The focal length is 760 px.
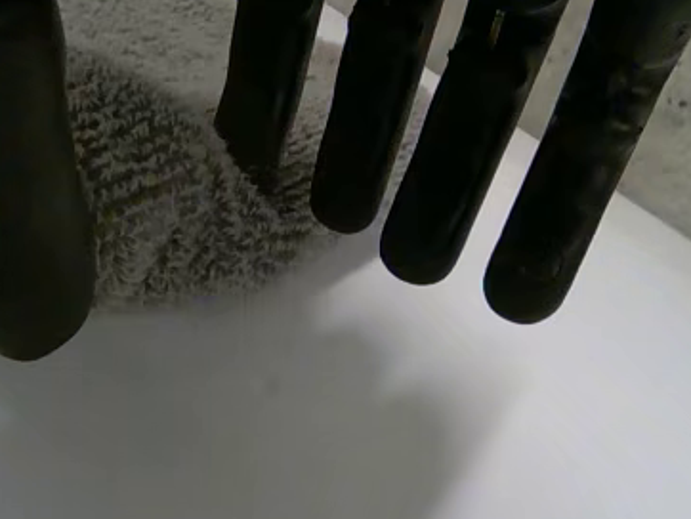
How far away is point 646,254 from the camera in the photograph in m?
0.538

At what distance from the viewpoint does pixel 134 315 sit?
0.971 feet

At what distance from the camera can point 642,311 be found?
47.0 cm

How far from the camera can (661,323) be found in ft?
1.537

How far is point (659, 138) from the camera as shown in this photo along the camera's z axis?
23.43 inches

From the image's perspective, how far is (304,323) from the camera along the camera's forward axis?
0.335 metres
